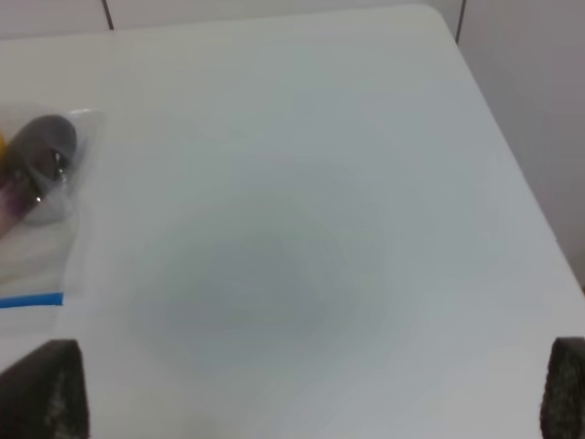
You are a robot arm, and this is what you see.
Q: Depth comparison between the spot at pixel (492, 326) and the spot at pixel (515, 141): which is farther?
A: spot at pixel (515, 141)
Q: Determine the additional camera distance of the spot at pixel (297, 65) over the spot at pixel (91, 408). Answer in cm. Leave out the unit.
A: 23.4
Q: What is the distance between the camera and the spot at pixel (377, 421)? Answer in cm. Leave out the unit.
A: 34.4
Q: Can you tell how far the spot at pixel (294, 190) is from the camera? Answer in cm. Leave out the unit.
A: 47.3
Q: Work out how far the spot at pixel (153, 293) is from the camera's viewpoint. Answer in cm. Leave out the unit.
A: 40.8
